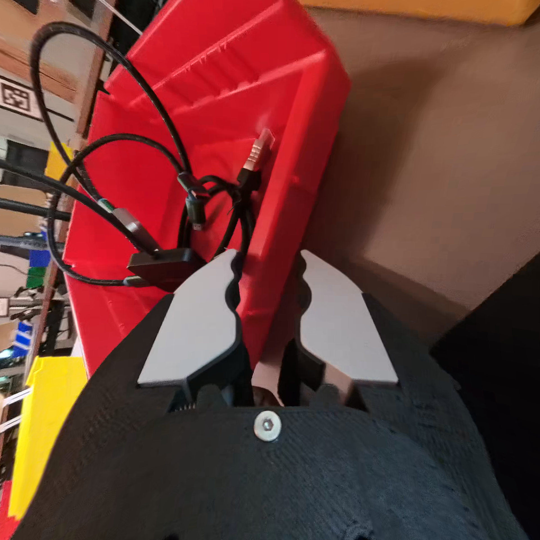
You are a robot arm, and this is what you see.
camera to the spot at <79, 114> distance pls
Roughly is fine. Reply in plain English.
Its depth is about 124cm.

How far does the spot at <504, 249> lie from the point of view of this shot? Roughly is fine. Reply in plain English.
It's 10cm away.

distance camera the spot at <433, 86>
Roughly is fine. Reply in plain English.
12cm or so.

Tell me how far into the scene the spot at <179, 234> sits, measured from the camera. Roughly is fine. Reply in plain English.
25cm, roughly.

Looking at this photo, what's the depth of the spot at <177, 495>? Roughly is fine. Reply in plain English.
The spot at <177, 495> sits about 4cm away.

By how much does the camera's distance to the spot at <96, 336> exceed its distance to the spot at <128, 409>? Roughly is fine. Reply in plain English.
Something like 12cm.

How distant is the spot at <433, 86> from the spot at <179, 234>? Roughly is fine. Reply in plain English.
approx 24cm

